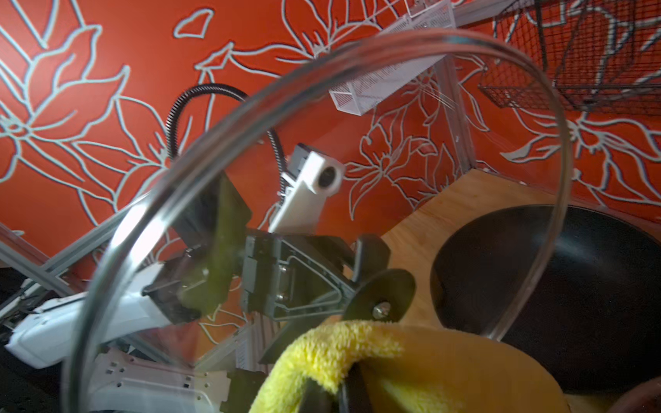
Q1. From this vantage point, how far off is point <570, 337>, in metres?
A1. 0.381m

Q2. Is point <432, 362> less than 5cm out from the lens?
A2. No

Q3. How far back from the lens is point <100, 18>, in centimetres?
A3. 47.5cm

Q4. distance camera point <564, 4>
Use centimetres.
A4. 40.3cm

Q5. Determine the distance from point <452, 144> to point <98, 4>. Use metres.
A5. 0.872m

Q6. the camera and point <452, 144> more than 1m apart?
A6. No

